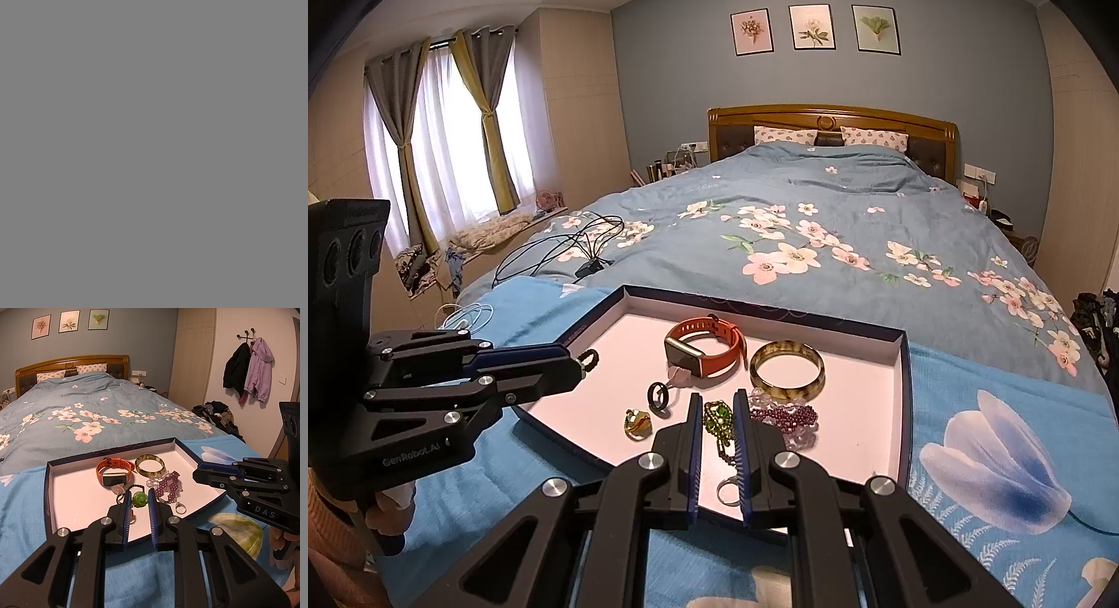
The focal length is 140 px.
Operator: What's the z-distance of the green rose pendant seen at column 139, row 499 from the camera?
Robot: Approximately 0.4 feet
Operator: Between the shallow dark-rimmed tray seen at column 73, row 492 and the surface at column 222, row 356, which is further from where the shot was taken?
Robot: The surface at column 222, row 356
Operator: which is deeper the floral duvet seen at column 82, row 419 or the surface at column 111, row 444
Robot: The floral duvet seen at column 82, row 419
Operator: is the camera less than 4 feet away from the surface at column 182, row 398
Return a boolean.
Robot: False
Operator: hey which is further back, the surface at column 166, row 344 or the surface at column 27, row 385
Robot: The surface at column 166, row 344
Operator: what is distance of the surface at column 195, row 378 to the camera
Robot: Approximately 6.2 feet
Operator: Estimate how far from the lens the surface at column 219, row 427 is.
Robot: Approximately 4.7 feet
